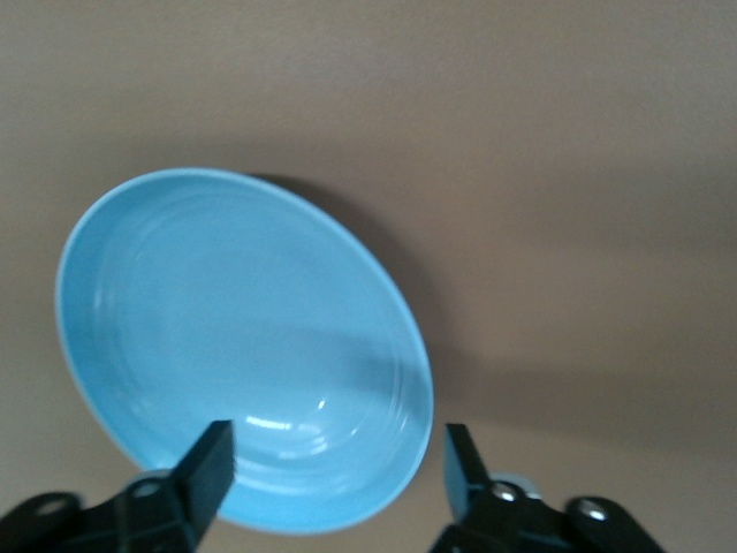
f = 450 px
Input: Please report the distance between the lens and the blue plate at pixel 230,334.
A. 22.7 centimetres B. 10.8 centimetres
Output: A.
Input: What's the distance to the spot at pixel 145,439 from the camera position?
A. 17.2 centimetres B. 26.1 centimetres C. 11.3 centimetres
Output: B.
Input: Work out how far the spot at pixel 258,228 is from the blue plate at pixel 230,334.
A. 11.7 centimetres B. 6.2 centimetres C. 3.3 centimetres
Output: B.
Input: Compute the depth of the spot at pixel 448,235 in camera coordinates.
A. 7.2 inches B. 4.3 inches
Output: A.
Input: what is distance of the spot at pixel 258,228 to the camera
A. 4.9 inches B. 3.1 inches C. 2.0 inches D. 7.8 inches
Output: D.
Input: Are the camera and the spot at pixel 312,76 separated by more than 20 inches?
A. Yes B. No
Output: B.
